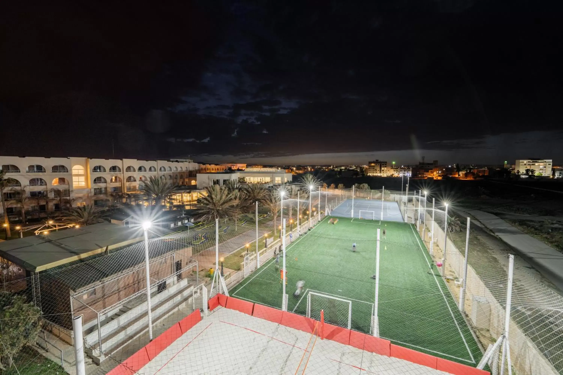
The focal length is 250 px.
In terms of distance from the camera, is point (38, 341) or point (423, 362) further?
point (38, 341)

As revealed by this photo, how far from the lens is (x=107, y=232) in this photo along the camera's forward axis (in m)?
13.7

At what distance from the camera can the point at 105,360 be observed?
7898mm

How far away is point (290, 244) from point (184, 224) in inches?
398

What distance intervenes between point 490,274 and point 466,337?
5.74 m

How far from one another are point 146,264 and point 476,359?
10891mm

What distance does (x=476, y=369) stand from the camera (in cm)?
673

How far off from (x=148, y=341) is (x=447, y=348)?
10.1 m

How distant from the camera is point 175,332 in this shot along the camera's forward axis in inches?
332

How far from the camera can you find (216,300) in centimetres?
1052

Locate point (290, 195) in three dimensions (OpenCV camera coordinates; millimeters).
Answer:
(1286, 1173, 38094)

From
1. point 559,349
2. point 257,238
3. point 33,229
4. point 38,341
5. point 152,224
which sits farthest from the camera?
point 33,229

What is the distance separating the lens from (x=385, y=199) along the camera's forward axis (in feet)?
152

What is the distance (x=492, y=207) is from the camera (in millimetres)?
43906

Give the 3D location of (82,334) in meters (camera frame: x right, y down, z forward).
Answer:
(-3.94, 2.90, 5.00)

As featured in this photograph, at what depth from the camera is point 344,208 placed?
129ft

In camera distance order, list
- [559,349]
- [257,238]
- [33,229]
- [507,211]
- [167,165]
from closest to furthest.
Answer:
[559,349], [257,238], [33,229], [507,211], [167,165]

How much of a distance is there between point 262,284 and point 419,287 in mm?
8245

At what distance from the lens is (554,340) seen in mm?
7336

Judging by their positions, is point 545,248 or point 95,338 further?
point 545,248

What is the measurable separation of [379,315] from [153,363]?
8408 mm

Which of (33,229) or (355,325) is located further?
(33,229)

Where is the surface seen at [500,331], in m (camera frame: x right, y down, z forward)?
(7.02, 4.63, 8.11)
